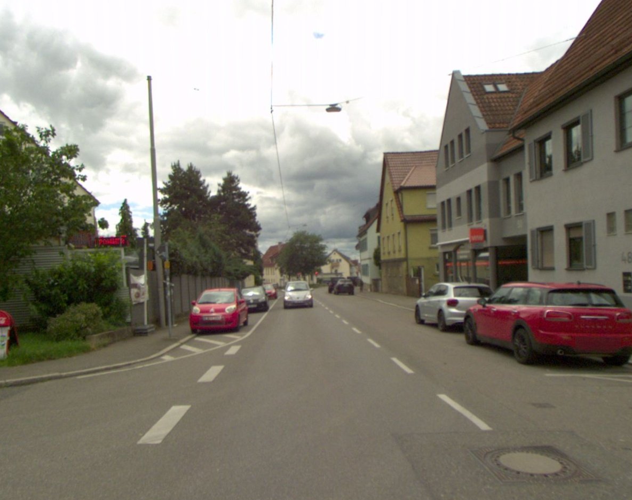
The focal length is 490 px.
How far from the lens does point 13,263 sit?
13.9 metres

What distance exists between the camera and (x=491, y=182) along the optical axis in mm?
22134

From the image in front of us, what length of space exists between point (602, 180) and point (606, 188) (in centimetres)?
31

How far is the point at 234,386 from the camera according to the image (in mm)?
7728

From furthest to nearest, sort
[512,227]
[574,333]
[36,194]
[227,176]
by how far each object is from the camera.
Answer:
1. [227,176]
2. [512,227]
3. [36,194]
4. [574,333]

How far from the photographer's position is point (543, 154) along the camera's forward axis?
17615mm

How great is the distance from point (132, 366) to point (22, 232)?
16.1 ft

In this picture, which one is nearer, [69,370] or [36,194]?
[69,370]

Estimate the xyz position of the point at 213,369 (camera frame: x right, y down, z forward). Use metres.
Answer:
(-2.06, 2.38, 9.37)

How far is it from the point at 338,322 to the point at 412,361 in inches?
327

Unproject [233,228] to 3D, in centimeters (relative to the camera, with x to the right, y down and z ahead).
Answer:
(-797, -190, 4585)

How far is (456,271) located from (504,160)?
7.21m

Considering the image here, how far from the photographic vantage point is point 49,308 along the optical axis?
13.0 metres

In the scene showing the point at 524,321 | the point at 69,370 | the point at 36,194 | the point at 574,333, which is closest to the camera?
the point at 574,333

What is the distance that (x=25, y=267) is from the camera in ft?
40.7

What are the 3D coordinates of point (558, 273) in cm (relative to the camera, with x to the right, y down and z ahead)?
(790, 81, 1641)

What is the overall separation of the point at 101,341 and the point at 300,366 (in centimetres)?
607

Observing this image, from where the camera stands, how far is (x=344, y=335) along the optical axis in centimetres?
1355

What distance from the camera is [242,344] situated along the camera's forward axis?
1311 centimetres

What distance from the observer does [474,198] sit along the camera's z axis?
23.9 metres

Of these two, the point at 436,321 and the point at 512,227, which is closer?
the point at 436,321

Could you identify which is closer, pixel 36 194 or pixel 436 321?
pixel 36 194

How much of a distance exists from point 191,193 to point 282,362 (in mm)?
38337
